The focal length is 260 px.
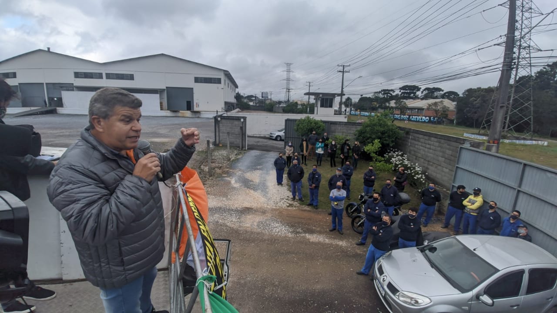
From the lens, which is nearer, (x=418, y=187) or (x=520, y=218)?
(x=520, y=218)

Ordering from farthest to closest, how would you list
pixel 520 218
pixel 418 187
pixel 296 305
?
pixel 418 187, pixel 520 218, pixel 296 305

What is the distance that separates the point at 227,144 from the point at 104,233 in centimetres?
1618

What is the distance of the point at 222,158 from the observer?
1571cm

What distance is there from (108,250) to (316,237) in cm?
660

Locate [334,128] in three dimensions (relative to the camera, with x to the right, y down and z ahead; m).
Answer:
(3.67, -1.86, 17.14)

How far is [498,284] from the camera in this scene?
4.39m

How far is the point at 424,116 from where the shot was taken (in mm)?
53875

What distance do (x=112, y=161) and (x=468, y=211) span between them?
9298 millimetres

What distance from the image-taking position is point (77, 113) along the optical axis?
37812mm

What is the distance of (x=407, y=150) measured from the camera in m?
13.6

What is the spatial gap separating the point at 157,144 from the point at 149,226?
55.4ft

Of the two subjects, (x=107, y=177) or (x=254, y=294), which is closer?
(x=107, y=177)

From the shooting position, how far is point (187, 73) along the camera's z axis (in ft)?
145

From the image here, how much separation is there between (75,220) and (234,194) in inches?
360

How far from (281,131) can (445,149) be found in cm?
1637

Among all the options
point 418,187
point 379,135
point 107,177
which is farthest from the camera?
point 379,135

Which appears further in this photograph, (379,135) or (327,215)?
(379,135)

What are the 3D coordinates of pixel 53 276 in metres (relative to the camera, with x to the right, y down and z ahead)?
(-2.81, 1.50, 3.29)

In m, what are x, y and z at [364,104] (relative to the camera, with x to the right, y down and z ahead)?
(24.16, -14.82, 74.31)

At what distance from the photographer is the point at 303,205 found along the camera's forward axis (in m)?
9.95

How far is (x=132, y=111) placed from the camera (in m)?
1.69

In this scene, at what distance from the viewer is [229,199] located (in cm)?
993
